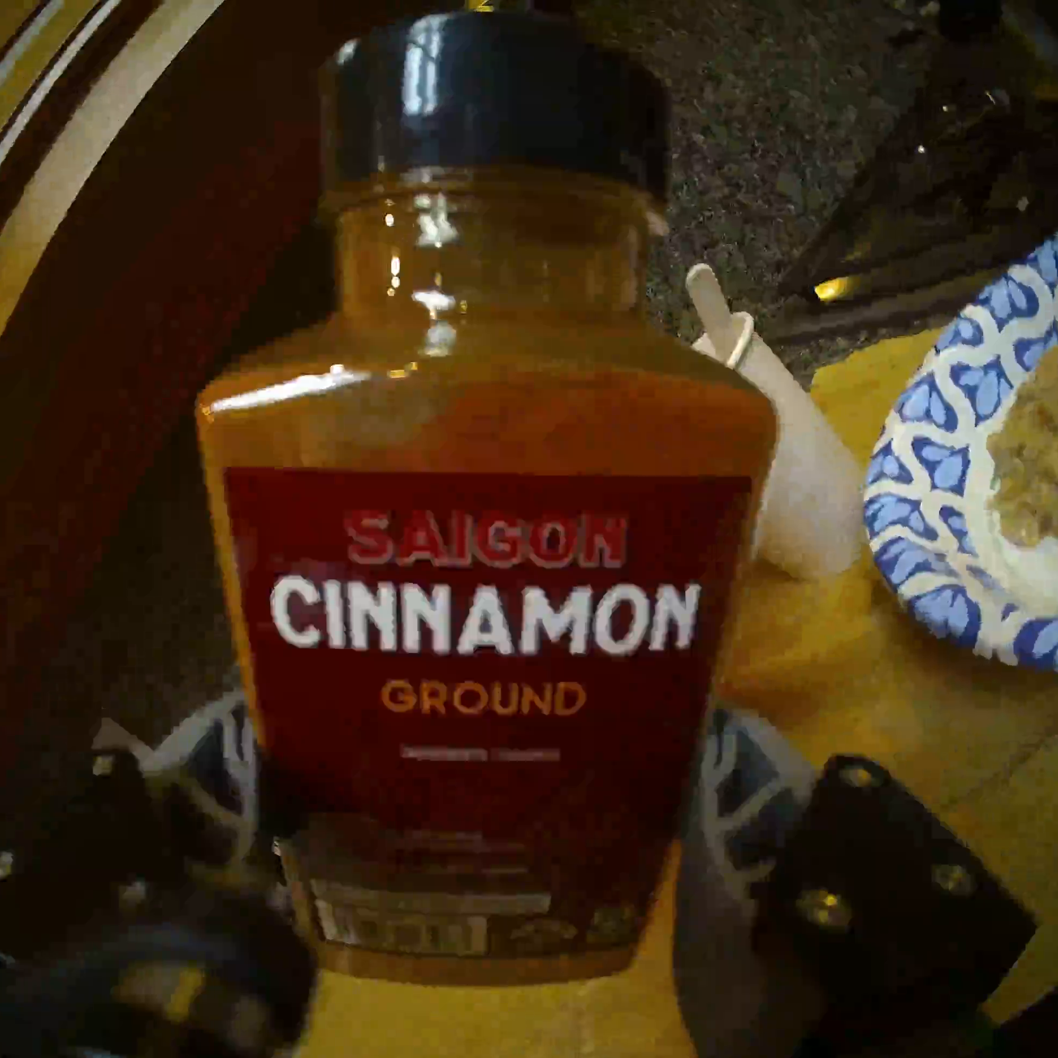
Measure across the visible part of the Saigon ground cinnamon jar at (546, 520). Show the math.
Physical size ~ 7.3 cm
Endpoints: (199, 432), (739, 569)
Size in the image = sqrt((739 - 199)**2 + (569 - 432)**2) = 557 px
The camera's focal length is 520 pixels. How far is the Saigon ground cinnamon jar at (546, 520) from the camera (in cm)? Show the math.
Distance = focal length * physical size / size in the image = 520 * 7.3 / 557 = 6.8 cm
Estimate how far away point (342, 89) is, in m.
0.06
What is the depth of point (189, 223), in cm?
37.6
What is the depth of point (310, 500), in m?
0.06
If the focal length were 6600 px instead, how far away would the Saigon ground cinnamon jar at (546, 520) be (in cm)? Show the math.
Distance = focal length * physical size / size in the image = 6600 * 7.3 / 557 = 86.5 cm
